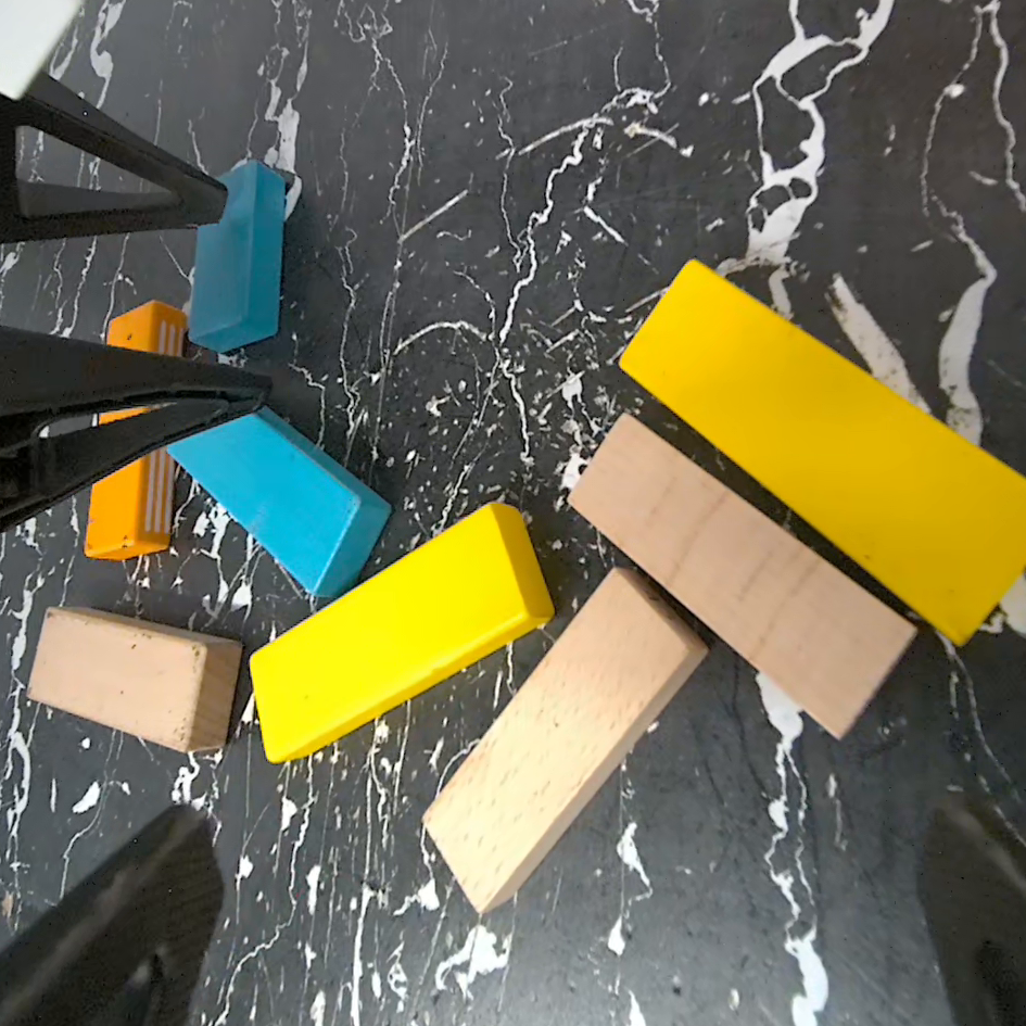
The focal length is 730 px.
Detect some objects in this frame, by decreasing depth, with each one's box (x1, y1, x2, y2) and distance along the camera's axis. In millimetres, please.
wooden block: [28, 608, 241, 752], 226 mm
blue block: [168, 409, 391, 598], 212 mm
yellow block: [249, 504, 554, 763], 182 mm
wooden block: [425, 569, 707, 913], 162 mm
wooden block: [571, 415, 913, 737], 142 mm

